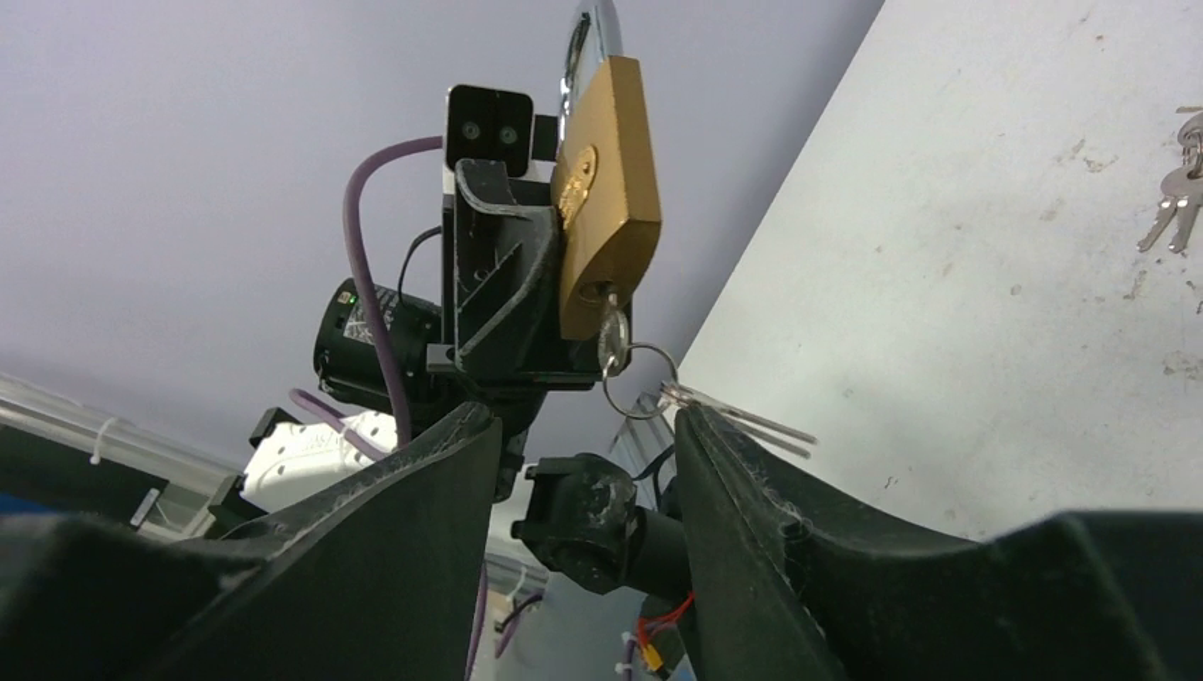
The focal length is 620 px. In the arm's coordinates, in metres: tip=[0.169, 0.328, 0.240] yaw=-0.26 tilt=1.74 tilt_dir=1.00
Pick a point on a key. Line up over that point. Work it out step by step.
Key: at (613, 336)
Where the gripper would land: below the picture
Error right in the picture ≈ 0.010 m
Error up in the picture ≈ 0.026 m
Picture right, in the arm's axes = (cos(yaw), sin(yaw)) = (cos(-0.26), sin(-0.26)) = (0.966, -0.257)
Picture up, in the arm's axes = (-sin(yaw), cos(yaw)) = (0.257, 0.966)
Move = error right · picture right + error up · picture up = 0.010 · (0.966, -0.257) + 0.026 · (0.257, 0.966) = (0.016, 0.023) m
Target = tip + move = (0.169, 0.328) + (0.016, 0.023) = (0.185, 0.351) m
Distance to move = √(0.016² + 0.023²) = 0.028 m
Already lined up (within 0.02 m)? 0.028 ≥ 0.02, so no
